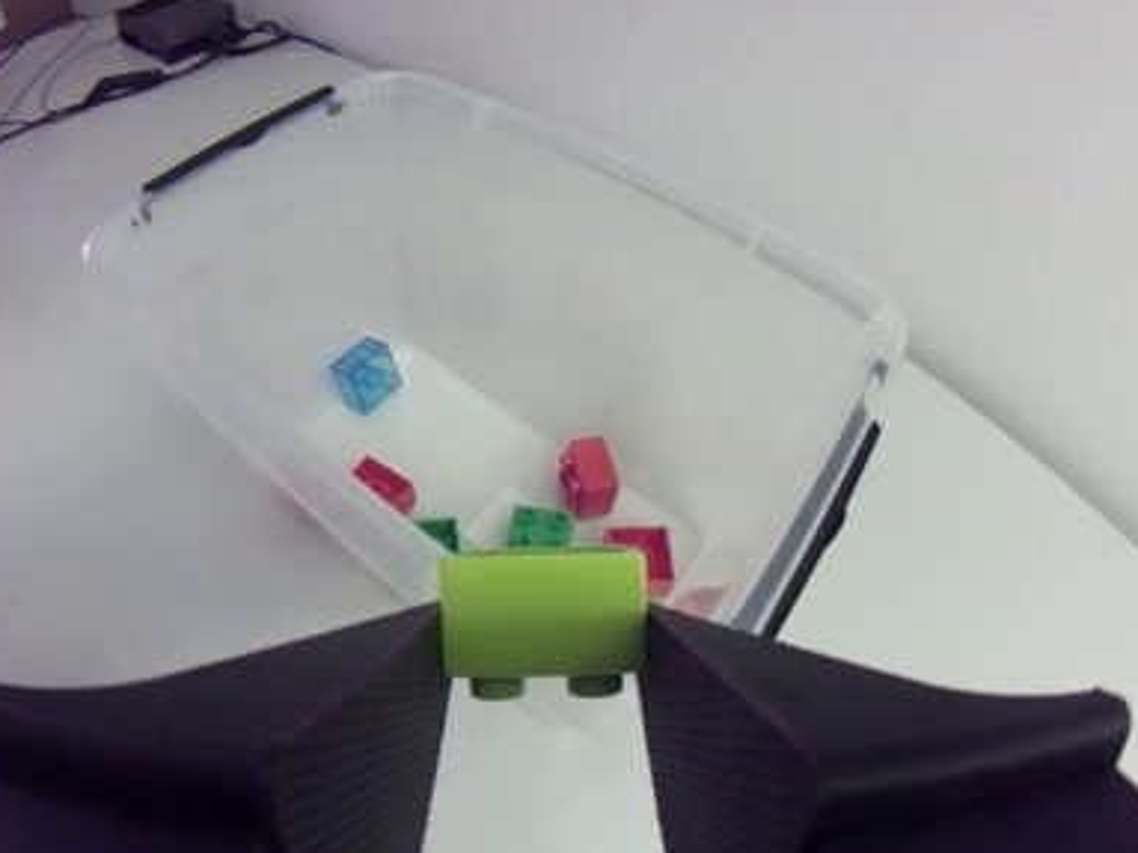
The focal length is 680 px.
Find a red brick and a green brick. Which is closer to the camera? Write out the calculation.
Red brick: pixel (586, 474), depth ~ 34.5 cm
Green brick: pixel (539, 610), depth ~ 10.0 cm
Comparison: 10.0 < 34.5
Closer to the camera: green brick
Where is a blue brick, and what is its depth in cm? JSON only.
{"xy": [361, 378], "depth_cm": 37.8}
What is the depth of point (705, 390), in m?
0.30
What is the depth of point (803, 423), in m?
0.27
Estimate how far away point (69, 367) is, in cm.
40.3
